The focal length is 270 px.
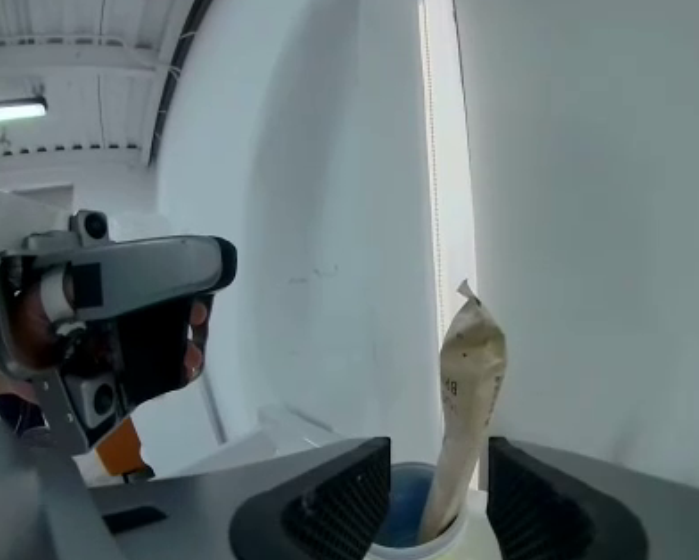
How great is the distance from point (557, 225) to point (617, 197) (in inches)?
2.79

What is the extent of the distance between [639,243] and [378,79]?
31.8 cm

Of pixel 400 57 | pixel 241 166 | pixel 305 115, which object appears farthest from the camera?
pixel 241 166

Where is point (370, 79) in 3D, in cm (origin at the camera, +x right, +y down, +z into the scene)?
(0.9, -21.6, 26.2)

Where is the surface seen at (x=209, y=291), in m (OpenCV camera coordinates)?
(-0.069, 0.005, 0.134)

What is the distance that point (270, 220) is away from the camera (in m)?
0.417

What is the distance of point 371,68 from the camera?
0.857 feet

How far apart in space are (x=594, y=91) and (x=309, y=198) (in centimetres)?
34.8

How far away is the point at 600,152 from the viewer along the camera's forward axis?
182 mm

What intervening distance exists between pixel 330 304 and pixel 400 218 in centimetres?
13.6

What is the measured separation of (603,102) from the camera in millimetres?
171

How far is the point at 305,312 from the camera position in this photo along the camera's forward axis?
0.375 metres

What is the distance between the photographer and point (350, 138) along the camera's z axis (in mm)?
280

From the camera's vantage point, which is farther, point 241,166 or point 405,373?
point 241,166

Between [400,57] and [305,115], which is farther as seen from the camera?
[305,115]

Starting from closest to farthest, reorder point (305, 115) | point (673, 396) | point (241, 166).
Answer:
point (673, 396) → point (305, 115) → point (241, 166)

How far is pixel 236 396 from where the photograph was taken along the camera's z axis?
693mm

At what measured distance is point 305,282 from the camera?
0.362 meters

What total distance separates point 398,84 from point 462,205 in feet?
0.507

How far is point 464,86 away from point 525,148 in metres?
0.131

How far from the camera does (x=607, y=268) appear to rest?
184mm

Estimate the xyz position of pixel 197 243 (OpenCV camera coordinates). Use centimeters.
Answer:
(-7.1, -1.7, 12.6)
